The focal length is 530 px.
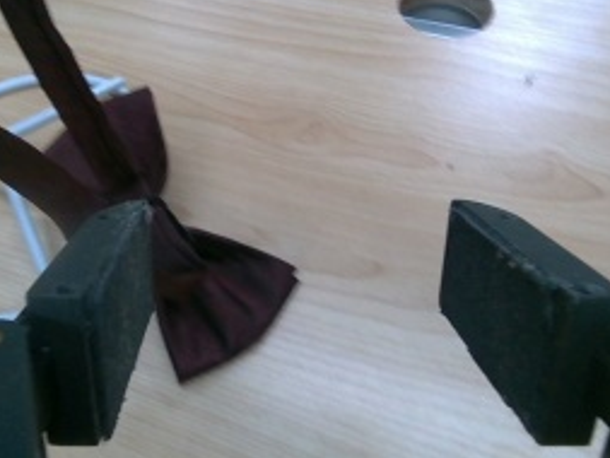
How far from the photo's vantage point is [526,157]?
23.8 cm

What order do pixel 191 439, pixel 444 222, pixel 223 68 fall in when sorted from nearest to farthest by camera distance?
pixel 191 439 → pixel 444 222 → pixel 223 68

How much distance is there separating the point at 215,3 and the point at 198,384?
0.208 m

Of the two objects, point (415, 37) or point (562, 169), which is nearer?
point (562, 169)

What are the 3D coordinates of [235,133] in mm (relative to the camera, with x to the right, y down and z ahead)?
(-34, -45, 245)

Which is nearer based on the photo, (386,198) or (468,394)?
(468,394)

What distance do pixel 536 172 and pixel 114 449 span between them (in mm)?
202

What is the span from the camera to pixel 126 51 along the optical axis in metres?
0.271

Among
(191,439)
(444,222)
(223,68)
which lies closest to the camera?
(191,439)

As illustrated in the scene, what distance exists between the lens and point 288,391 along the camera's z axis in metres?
0.190

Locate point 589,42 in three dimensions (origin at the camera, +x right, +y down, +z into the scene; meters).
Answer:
(0.141, -0.094, 0.271)

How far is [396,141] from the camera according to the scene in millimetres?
243

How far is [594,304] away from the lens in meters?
0.071

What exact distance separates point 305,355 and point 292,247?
0.147ft

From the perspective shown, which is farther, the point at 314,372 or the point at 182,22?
the point at 182,22

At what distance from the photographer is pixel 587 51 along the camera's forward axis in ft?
0.876

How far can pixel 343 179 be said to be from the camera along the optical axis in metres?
0.233

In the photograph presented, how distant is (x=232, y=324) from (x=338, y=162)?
0.291 feet

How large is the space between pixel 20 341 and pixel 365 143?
198mm

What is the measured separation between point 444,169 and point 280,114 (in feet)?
0.261

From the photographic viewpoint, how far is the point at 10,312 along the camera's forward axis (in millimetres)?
198

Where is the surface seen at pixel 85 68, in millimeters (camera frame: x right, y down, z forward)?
(-117, -85, 266)

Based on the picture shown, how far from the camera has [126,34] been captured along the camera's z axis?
10.91 inches
